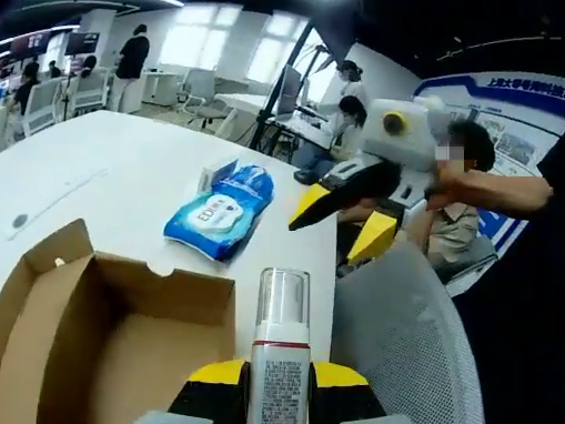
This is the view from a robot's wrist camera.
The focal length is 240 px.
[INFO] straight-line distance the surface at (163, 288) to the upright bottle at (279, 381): 17.1 cm
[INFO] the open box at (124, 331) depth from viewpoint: 19.7 cm
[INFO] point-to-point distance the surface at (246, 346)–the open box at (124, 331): 15.2 cm
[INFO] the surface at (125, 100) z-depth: 254.5 cm
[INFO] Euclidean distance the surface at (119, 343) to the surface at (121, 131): 73.9 cm
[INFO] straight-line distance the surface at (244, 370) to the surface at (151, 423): 5.7 cm
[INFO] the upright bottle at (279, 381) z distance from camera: 8.2 cm
